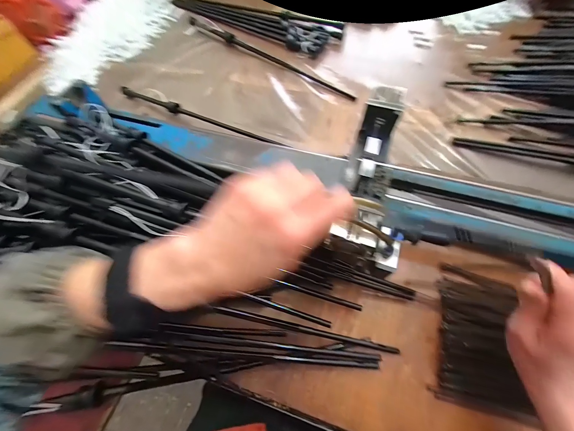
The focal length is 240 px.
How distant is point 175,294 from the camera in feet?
0.552

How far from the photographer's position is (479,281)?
0.360 meters

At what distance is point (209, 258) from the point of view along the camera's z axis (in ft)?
0.572

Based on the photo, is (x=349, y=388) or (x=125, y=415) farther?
(x=125, y=415)

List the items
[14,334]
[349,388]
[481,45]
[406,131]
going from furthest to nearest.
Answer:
[481,45] > [406,131] > [349,388] > [14,334]

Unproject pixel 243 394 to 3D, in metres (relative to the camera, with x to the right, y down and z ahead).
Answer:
(-0.062, 0.254, 0.343)

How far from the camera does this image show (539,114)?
1.714 ft

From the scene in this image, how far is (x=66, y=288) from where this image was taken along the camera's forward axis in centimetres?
16.5

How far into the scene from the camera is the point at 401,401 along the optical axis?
330mm

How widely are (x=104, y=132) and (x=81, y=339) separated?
37.2cm

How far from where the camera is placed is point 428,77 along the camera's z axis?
61.6 cm

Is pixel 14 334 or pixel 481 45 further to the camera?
pixel 481 45

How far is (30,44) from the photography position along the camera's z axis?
0.713 meters

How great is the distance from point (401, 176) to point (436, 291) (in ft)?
0.621

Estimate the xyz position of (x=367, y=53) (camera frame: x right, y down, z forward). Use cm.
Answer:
(22.7, -45.8, 68.2)

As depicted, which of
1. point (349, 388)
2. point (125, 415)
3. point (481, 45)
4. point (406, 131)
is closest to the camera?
point (349, 388)

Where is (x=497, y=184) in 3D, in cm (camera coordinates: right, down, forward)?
(39.8, -5.8, 45.6)

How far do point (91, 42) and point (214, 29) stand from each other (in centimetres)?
36.6

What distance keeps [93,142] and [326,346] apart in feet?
1.665

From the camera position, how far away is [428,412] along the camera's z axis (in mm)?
326

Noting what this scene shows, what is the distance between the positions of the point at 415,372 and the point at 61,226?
55.3 centimetres

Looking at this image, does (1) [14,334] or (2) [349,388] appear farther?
(2) [349,388]

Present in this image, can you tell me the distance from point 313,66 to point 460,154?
425mm
